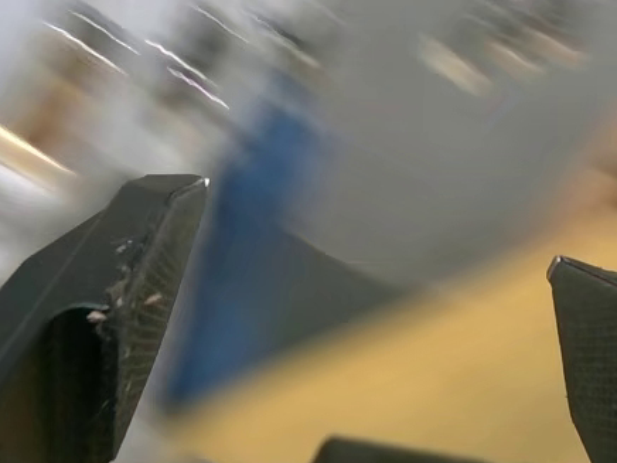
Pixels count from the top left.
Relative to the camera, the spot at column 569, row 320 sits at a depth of 3.6 inches.
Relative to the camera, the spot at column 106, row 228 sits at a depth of 3.0 inches.
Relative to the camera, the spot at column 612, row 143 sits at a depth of 30.3 inches.
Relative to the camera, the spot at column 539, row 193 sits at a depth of 31.8 inches.
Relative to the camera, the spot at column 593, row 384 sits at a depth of 3.1 inches.
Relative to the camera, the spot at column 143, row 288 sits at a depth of 2.8 inches.
